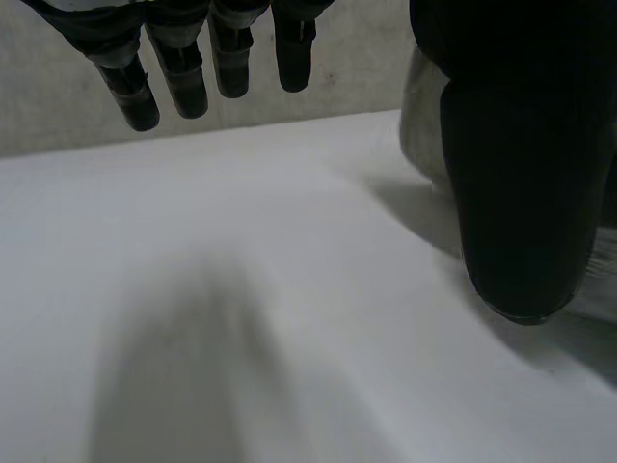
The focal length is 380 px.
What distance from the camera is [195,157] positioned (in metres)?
0.578

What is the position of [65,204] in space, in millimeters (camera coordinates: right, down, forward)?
(-293, -36, 450)

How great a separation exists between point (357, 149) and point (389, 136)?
92 mm

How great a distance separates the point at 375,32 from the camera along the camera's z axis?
0.717 metres

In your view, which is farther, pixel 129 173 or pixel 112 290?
pixel 129 173

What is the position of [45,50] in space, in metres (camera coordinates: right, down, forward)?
(-0.378, -0.264, 0.538)

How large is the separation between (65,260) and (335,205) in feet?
0.936

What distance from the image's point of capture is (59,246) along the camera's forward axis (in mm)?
382

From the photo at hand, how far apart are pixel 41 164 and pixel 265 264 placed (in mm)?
420

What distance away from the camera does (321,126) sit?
0.704 meters

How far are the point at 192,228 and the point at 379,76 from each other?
0.541 m

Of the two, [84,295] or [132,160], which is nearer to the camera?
[84,295]

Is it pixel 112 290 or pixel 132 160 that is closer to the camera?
pixel 112 290

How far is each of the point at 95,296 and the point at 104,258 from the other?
0.180 ft

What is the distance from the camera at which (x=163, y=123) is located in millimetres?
641

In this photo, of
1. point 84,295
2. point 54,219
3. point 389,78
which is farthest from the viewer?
point 389,78

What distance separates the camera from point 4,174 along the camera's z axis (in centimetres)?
51.7

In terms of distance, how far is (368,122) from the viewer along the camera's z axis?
727mm

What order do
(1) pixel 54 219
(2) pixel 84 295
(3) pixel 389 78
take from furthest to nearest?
1. (3) pixel 389 78
2. (1) pixel 54 219
3. (2) pixel 84 295

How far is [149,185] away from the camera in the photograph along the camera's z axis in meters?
0.498

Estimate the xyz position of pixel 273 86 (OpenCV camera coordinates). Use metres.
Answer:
(-0.066, -0.270, 0.687)

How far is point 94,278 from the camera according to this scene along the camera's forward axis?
34.2 centimetres

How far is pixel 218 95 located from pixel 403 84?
0.387m
